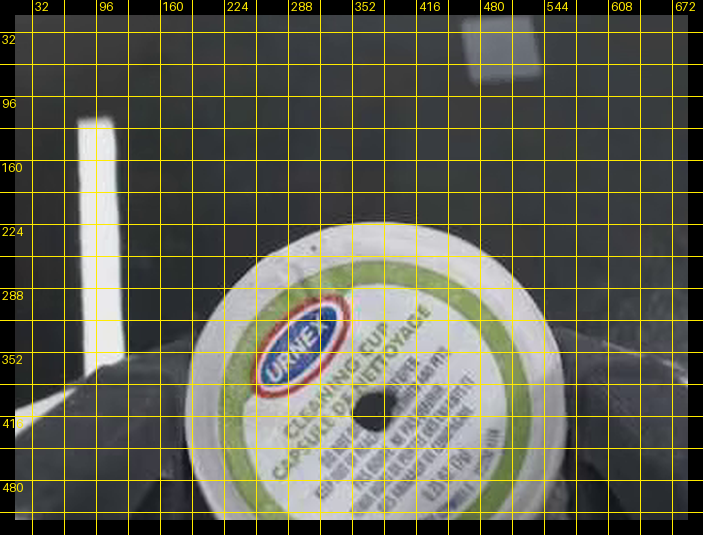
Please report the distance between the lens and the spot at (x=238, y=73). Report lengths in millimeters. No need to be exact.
Close to 280 millimetres.
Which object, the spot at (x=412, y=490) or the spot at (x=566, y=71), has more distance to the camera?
Farther: the spot at (x=566, y=71)
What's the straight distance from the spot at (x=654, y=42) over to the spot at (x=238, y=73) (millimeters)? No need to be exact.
Estimated: 102 millimetres.
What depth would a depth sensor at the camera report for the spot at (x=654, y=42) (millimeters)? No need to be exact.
The spot at (x=654, y=42) sits about 281 millimetres away.
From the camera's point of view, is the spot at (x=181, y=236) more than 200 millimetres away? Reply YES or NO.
YES
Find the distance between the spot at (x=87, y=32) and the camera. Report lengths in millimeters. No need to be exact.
284 millimetres.
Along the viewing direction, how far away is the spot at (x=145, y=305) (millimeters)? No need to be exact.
Roughly 259 millimetres.
